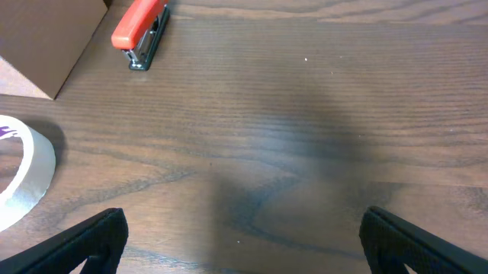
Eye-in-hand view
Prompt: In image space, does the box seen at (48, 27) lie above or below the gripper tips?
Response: The box seen at (48, 27) appears above the gripper tips in the shot.

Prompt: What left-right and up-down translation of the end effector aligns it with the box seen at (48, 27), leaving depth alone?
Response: Translate 17.2 centimetres to the left and 6.9 centimetres up.

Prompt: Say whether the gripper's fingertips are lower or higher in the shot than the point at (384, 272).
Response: The gripper's fingertips are higher in the shot.

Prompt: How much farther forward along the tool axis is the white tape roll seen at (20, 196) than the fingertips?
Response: About 6.7 centimetres.

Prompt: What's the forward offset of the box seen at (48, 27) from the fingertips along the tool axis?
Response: About 16.4 centimetres, forward only.

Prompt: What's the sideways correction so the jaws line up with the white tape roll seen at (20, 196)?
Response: I'd say 15.6 centimetres to the left.

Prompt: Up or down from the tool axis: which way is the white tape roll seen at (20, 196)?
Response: For pointing at the white tape roll seen at (20, 196), the required vertical shift in the end effector's frame is down.

